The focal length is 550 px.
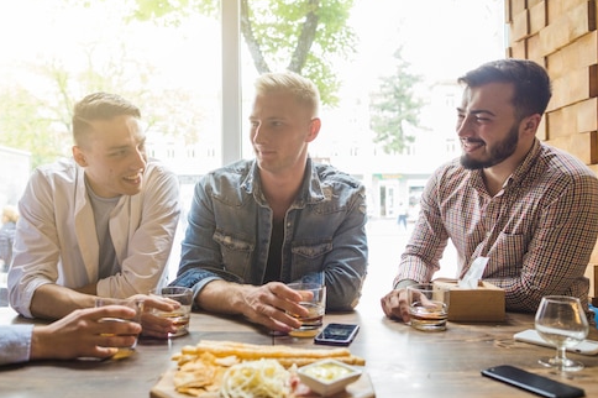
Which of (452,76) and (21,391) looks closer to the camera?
(21,391)

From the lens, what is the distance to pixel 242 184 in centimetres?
220

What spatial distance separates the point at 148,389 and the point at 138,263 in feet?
3.01

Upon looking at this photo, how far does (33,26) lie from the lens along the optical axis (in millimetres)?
2937

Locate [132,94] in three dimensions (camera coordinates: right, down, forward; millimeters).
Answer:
(-900, -565, 2949)

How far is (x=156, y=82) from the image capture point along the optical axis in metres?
2.95

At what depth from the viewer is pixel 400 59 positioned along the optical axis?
305 centimetres

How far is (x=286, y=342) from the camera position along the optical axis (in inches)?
55.6

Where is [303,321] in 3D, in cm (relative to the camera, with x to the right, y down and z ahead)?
(1, 34, 152)

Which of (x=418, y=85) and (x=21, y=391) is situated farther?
(x=418, y=85)

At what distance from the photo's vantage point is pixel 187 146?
9.68 feet

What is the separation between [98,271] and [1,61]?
1579mm

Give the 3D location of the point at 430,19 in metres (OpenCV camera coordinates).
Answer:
(0.71, -0.97, 3.05)

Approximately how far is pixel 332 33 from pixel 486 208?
1.34 m

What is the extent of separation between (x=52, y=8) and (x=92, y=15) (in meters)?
0.23

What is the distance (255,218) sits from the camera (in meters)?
2.17

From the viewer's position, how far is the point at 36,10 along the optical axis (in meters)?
2.94

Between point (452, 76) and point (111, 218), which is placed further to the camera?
point (452, 76)

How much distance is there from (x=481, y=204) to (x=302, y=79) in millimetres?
864

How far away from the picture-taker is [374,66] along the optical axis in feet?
9.93

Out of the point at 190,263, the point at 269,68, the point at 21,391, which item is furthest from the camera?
the point at 269,68

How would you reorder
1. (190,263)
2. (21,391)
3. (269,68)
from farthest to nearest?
(269,68)
(190,263)
(21,391)

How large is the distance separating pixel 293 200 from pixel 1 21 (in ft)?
6.55
